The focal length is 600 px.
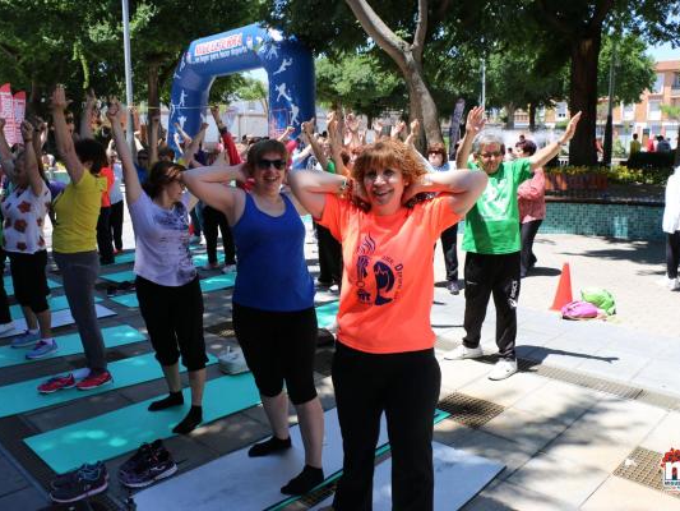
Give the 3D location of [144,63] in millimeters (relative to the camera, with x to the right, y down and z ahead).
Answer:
(-8802, -8657, 26780)

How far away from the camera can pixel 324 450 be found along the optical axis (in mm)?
3791

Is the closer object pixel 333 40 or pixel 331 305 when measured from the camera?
pixel 331 305

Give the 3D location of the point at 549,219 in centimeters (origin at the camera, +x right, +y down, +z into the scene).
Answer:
(448, -78, 1277)

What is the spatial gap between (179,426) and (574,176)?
12.3 m

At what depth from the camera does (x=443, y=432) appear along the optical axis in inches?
161

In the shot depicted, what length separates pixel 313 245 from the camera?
11279 mm

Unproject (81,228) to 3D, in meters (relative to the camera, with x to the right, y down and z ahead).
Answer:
(-2.03, -0.22, 4.66)

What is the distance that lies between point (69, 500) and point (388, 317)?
201 cm

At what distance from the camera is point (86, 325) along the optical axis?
15.4 feet

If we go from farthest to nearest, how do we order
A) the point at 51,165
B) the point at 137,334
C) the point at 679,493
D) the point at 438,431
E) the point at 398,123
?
the point at 51,165
the point at 137,334
the point at 398,123
the point at 438,431
the point at 679,493

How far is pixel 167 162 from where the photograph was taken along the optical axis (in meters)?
3.99

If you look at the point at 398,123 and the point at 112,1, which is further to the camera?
the point at 112,1

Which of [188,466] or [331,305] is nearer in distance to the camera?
[188,466]

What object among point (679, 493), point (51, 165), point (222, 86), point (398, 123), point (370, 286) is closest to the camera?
point (370, 286)

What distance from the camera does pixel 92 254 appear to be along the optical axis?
4739 mm

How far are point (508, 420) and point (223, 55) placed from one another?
14.7 metres

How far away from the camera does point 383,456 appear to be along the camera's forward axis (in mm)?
3738

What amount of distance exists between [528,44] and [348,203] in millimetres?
14915

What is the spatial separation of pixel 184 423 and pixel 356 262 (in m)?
2.20

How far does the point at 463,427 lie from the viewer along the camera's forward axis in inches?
164

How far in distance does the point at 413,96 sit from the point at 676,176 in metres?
4.73

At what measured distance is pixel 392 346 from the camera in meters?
2.50
